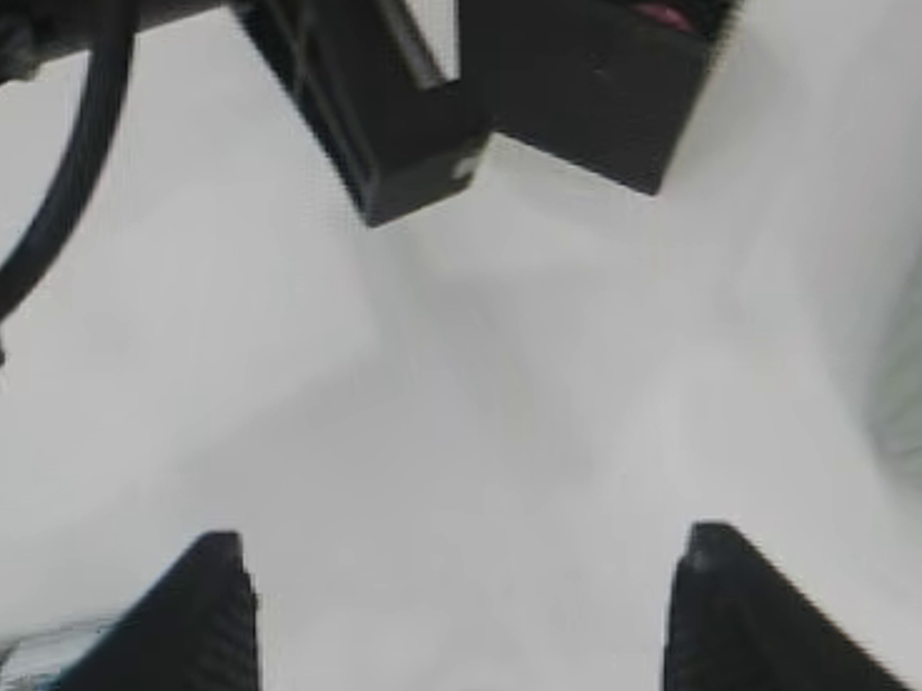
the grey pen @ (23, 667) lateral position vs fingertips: left: 121 millimeters
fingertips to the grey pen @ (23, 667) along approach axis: 186 millimeters
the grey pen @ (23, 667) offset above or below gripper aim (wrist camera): down: 170 millimeters
